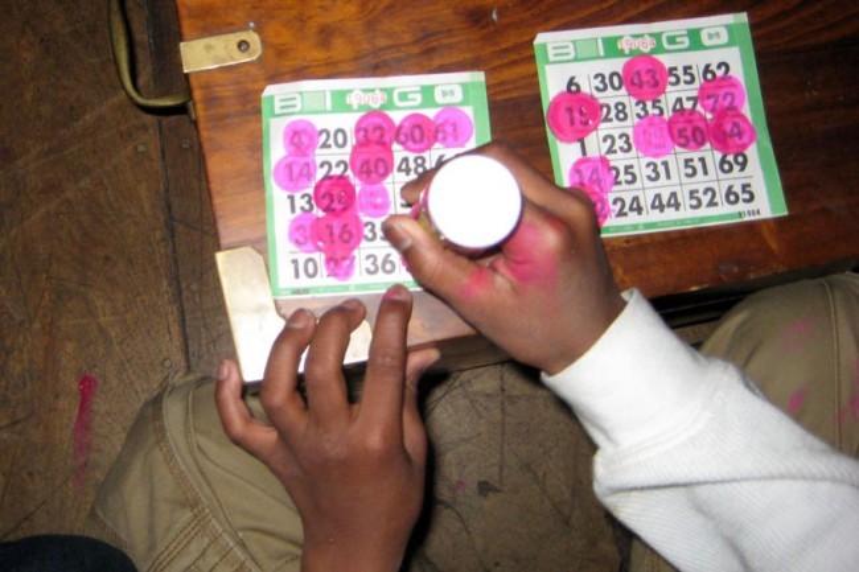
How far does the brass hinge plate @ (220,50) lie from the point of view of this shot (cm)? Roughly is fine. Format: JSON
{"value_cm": 43}
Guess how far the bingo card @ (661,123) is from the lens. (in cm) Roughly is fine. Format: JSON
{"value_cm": 44}
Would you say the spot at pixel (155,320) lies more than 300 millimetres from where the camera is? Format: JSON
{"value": true}
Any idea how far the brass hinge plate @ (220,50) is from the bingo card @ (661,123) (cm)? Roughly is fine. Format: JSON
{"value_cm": 20}
